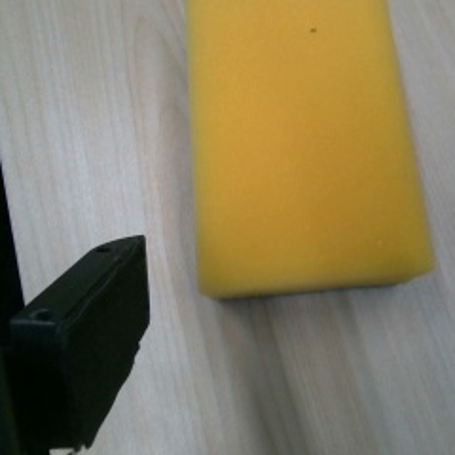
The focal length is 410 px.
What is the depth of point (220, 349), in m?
0.147
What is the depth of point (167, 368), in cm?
14.6
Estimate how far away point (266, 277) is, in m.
0.118
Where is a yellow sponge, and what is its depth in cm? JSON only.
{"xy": [309, 217], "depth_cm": 12.1}
